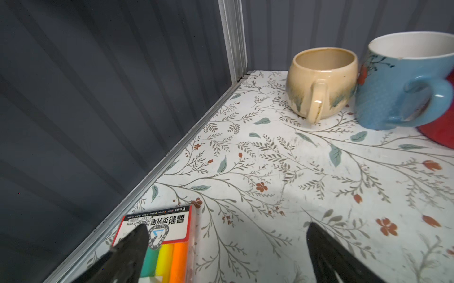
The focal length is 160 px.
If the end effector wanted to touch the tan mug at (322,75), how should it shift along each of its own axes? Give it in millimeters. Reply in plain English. Should be 133 millimetres right, 66 millimetres up and 170 millimetres forward.
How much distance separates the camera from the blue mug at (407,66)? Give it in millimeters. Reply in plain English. Somewhere near 176 millimetres.
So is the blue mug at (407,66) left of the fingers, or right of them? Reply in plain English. right
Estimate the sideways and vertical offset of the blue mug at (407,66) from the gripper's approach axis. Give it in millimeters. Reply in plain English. Aligning the claw with the blue mug at (407,66) in the gripper frame takes 202 millimetres right and 79 millimetres up.
